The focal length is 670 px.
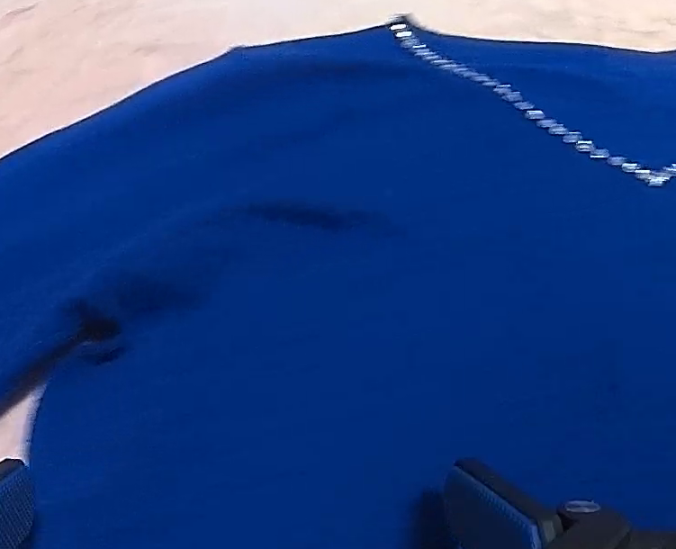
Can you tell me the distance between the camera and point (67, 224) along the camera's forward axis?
8.96 inches

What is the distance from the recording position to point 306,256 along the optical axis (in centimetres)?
21.5

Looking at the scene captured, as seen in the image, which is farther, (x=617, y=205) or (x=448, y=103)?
(x=448, y=103)

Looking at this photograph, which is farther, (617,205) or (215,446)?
(617,205)

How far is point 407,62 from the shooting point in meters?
0.32

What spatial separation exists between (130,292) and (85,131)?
0.361 feet

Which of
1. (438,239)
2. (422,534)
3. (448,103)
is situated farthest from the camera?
(448,103)

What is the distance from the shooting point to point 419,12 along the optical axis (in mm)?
372

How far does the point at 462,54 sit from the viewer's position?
12.78 inches

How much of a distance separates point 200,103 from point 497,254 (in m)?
0.14

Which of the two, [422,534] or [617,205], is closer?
[422,534]

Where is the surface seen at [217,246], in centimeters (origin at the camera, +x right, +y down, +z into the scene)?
(-3.8, -0.9, 21.5)

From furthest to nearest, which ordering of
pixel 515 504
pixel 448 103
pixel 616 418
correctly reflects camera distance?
pixel 448 103 > pixel 616 418 > pixel 515 504

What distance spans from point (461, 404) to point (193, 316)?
0.08 metres

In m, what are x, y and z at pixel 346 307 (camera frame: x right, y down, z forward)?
(0.002, 0.010, 0.202)

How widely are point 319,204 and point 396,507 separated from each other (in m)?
0.11

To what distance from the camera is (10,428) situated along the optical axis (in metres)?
0.18

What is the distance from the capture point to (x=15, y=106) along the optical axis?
1.039 feet

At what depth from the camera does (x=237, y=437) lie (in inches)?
6.85

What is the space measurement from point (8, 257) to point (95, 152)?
2.50 inches

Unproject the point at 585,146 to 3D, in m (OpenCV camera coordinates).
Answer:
(0.103, -0.053, 0.264)

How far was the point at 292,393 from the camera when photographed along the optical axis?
18.3 cm

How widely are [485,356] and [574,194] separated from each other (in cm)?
8.5
